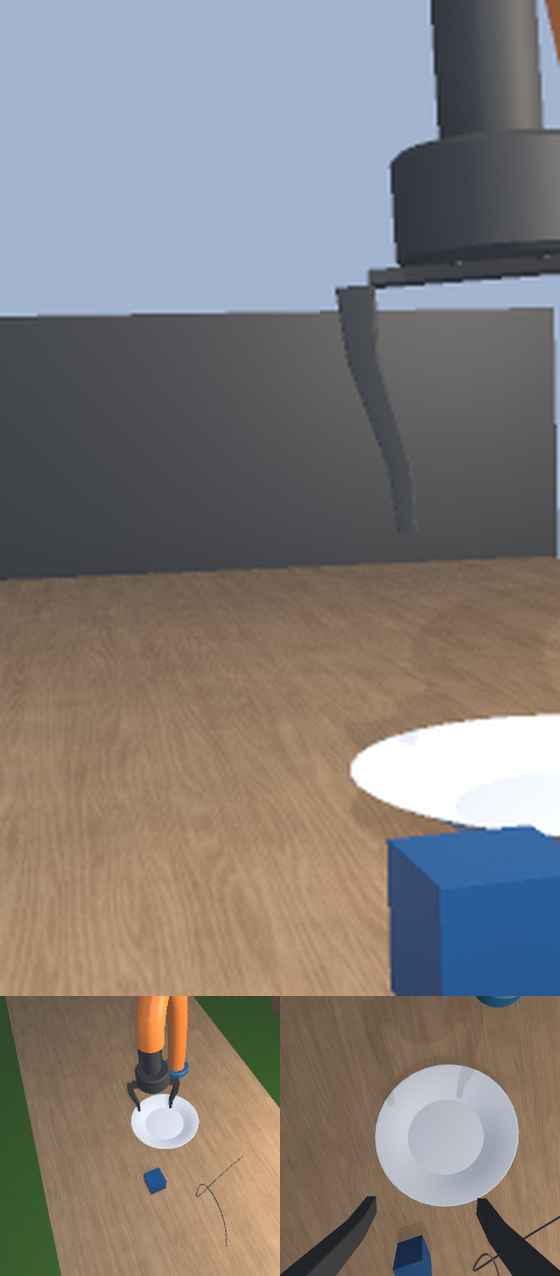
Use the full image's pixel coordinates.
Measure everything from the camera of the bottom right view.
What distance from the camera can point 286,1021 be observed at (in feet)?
0.720

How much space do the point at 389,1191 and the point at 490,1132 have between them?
0.625 feet

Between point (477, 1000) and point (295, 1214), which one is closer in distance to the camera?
point (477, 1000)

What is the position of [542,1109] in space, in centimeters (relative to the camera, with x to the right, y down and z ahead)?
(19.5, -4.2, 23.0)

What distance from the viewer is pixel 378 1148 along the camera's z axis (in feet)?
0.733

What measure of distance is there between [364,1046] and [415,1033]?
0.248 ft

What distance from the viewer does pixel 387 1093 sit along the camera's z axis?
0.761ft

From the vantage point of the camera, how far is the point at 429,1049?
8.68 inches

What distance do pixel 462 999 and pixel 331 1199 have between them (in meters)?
0.367

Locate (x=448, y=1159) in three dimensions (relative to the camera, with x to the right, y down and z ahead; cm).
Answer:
(4.7, 3.9, 24.2)

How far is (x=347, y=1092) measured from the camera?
0.233m

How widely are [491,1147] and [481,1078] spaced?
10.6 cm

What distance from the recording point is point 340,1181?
256mm

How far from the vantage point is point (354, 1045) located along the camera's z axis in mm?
222

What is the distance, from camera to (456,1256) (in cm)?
27.5
